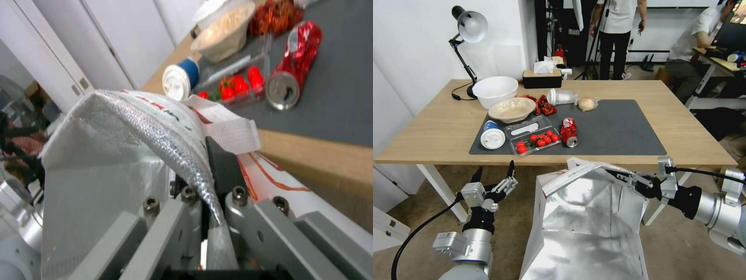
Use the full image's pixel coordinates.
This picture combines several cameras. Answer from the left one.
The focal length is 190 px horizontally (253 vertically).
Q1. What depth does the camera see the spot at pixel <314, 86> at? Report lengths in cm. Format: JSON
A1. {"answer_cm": 31.1}

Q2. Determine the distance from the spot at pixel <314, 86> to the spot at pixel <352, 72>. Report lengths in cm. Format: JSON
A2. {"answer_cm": 4.9}

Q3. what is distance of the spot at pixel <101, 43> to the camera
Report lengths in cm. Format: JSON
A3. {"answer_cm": 110.4}

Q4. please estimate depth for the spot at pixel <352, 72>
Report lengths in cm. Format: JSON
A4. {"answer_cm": 28.5}

